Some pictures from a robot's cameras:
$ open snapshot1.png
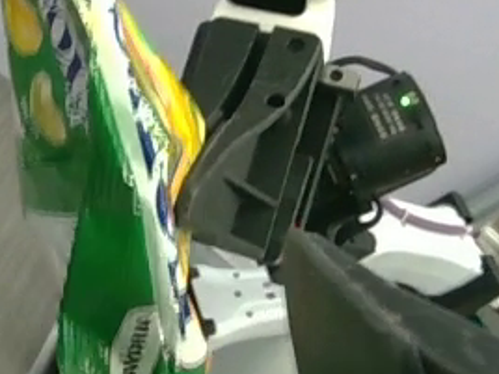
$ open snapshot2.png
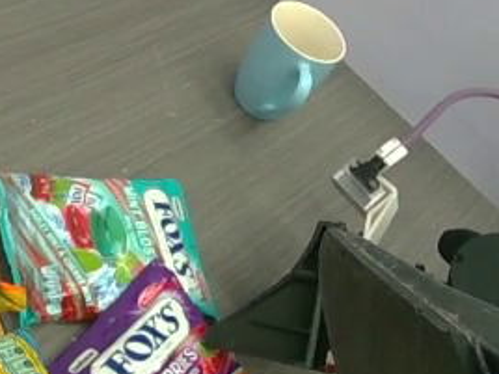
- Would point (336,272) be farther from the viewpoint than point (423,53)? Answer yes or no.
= No.
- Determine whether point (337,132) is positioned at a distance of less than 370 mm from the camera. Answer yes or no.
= No.
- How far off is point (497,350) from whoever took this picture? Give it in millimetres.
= 88
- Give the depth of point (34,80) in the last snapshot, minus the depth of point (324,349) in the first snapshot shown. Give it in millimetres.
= 526
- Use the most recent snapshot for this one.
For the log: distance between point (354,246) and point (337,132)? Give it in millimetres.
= 688
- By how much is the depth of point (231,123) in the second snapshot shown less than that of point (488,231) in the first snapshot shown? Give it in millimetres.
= 718
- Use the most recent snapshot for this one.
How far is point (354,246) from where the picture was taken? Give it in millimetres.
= 133
